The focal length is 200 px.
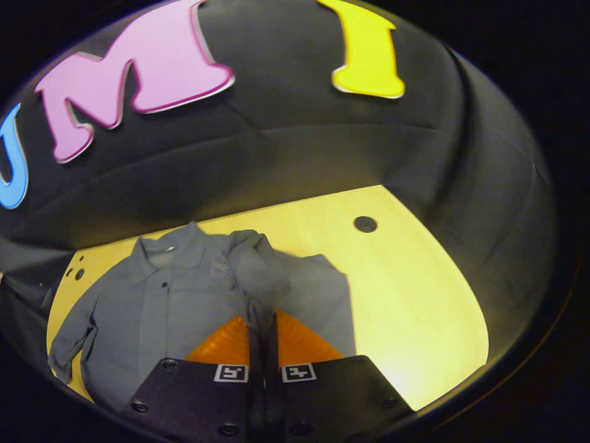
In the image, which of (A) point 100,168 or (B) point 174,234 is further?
(B) point 174,234

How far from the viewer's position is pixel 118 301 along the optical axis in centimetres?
26.0

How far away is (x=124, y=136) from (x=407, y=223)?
0.587m

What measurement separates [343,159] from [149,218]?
48.0 centimetres

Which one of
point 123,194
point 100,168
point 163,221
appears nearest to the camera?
point 100,168

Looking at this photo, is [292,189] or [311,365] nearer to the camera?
[311,365]

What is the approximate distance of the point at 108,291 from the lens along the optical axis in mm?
272

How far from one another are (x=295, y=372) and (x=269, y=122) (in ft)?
1.138

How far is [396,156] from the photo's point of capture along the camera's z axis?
0.446 meters

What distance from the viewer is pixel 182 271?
0.341m

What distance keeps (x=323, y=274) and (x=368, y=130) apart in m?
0.334

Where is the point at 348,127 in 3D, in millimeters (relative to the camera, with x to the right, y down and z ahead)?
(115, -207, 341)

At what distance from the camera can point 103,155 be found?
19.7 centimetres

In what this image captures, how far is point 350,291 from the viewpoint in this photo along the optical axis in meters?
0.275

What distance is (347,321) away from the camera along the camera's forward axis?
0.764 feet

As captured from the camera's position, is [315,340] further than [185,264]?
No

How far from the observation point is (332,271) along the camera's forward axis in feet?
1.003

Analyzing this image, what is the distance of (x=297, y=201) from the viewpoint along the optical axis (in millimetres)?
502

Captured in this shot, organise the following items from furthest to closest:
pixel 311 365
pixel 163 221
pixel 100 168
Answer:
1. pixel 163 221
2. pixel 100 168
3. pixel 311 365

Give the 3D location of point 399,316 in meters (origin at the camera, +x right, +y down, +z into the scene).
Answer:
(0.174, 0.163, 0.247)

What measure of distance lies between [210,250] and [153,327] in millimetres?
212

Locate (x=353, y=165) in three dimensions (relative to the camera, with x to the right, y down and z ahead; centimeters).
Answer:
(14.4, -14.8, 44.2)

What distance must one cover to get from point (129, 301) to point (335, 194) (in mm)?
573
